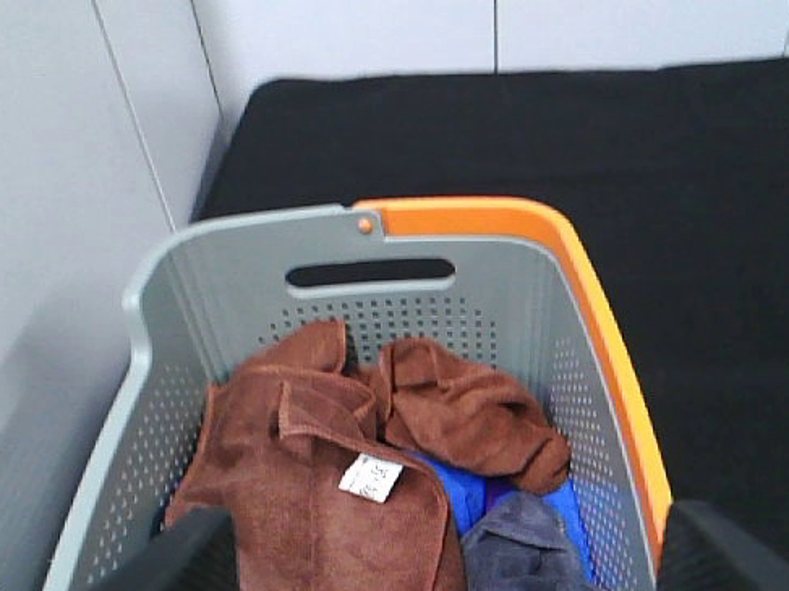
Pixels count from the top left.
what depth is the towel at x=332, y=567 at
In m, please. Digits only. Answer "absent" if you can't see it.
0.412
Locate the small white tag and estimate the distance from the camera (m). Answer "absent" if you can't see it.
x=370, y=475, 0.455 metres
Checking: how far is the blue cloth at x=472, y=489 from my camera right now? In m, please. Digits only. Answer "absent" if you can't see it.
0.513
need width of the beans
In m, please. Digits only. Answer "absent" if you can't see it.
absent
